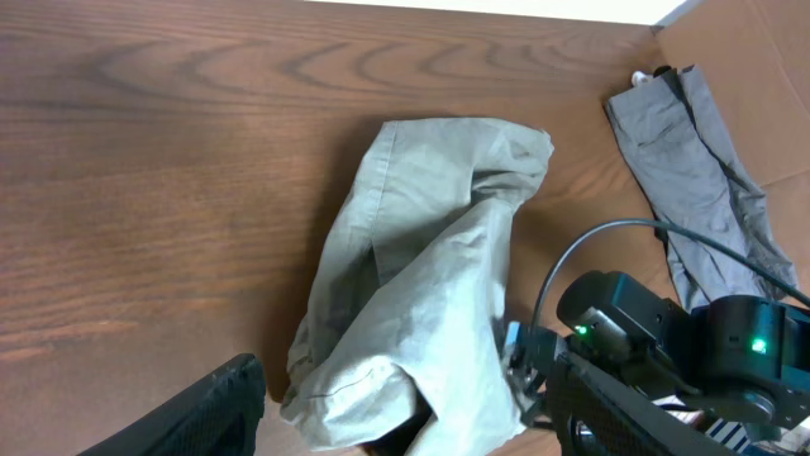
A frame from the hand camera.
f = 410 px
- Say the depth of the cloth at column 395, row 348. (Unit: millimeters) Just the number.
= 313
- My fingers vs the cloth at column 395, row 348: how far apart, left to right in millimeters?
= left by 9
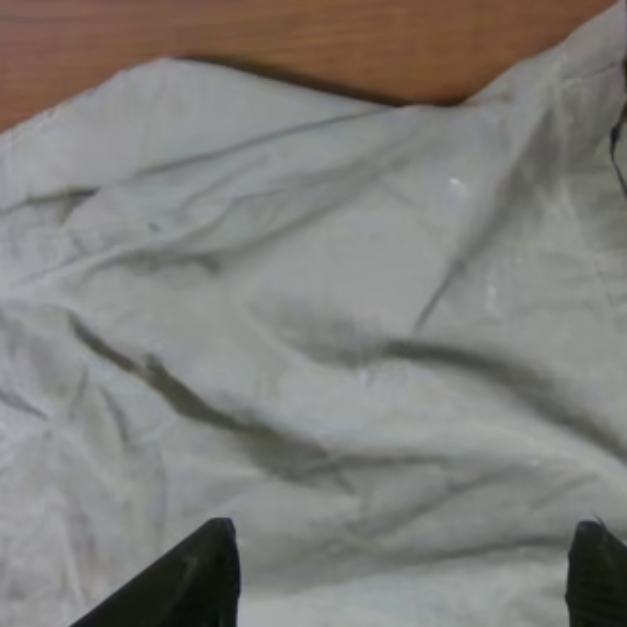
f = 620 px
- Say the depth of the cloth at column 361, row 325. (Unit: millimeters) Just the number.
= 263
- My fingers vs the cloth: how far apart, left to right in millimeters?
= left by 19
